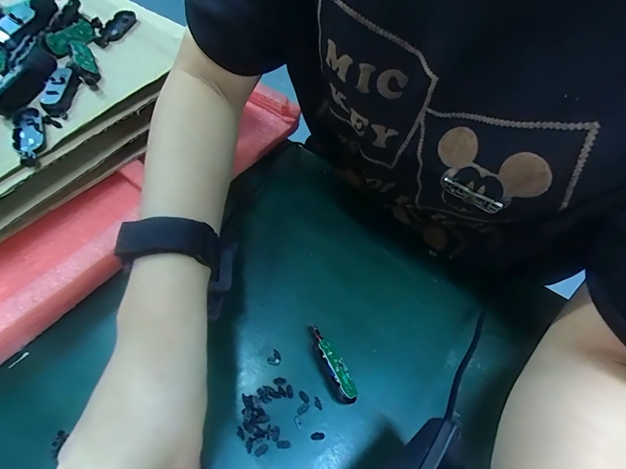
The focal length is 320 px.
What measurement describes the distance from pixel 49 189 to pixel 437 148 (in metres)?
0.291

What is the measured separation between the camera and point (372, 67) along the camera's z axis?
18.6 centimetres

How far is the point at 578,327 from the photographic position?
19.6cm

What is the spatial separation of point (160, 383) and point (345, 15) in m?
0.213

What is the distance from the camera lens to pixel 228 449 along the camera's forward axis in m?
0.204

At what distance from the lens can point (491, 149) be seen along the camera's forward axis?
6.57 inches

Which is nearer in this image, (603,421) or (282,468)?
(603,421)

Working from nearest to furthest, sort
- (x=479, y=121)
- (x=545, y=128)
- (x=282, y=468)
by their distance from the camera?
(x=545, y=128) → (x=479, y=121) → (x=282, y=468)

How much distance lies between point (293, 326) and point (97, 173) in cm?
21.3

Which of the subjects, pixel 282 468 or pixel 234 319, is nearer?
pixel 282 468

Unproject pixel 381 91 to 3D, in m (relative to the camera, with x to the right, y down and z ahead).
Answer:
(0.042, -0.088, 0.195)

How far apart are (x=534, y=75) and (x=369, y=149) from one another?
0.369ft

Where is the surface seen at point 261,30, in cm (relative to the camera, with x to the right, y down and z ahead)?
(-3.6, -14.0, 21.7)

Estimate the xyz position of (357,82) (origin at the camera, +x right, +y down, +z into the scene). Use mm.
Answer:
(28, -94, 196)

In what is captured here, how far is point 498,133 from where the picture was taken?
0.160 m

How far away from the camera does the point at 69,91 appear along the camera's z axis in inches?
10.26

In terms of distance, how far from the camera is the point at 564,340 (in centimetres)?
20.1

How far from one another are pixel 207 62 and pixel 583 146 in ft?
0.768

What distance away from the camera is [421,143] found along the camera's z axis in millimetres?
204

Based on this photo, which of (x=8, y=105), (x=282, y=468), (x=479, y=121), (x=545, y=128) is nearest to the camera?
(x=545, y=128)

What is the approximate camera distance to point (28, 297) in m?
0.217

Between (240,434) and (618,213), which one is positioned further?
(240,434)

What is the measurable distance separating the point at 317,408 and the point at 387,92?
0.213 metres
